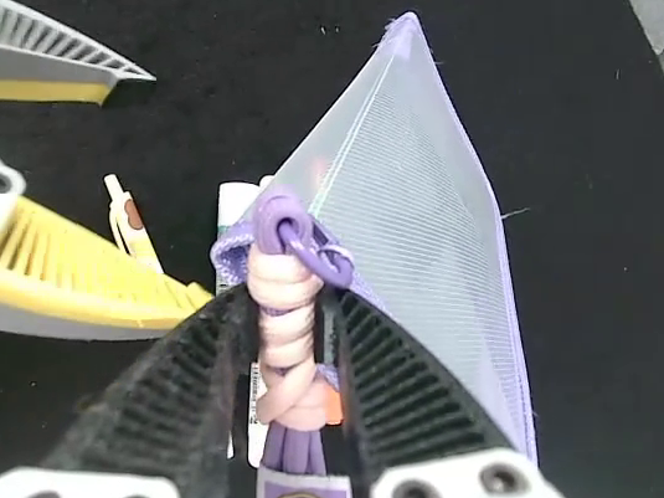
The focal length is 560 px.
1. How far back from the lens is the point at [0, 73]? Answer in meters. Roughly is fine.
Looks like 0.15 meters.
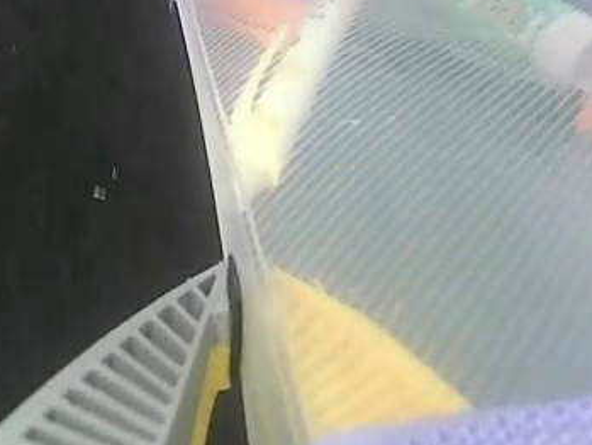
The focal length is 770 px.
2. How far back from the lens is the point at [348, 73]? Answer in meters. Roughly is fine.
Looks like 0.24 meters.
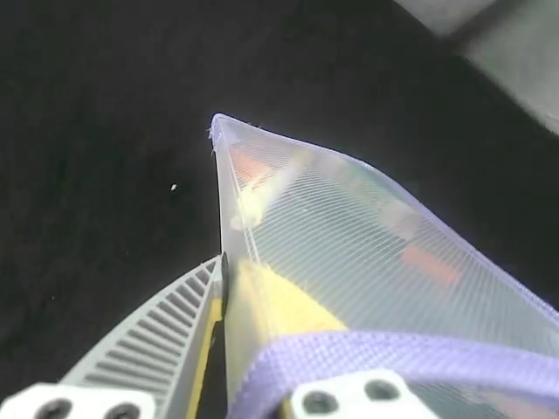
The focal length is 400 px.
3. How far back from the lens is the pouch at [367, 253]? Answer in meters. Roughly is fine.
Looks like 0.20 meters.
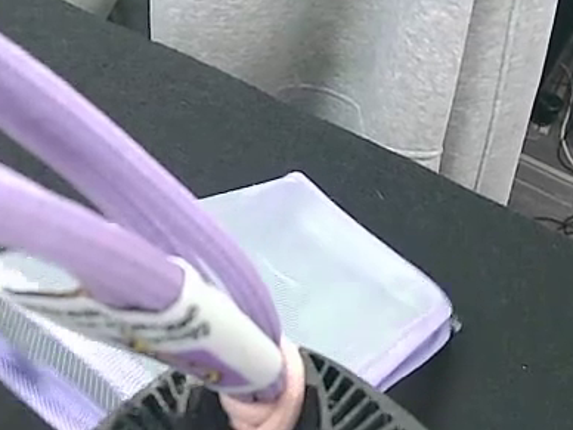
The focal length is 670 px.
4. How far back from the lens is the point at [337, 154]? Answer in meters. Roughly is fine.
Looks like 0.40 meters.
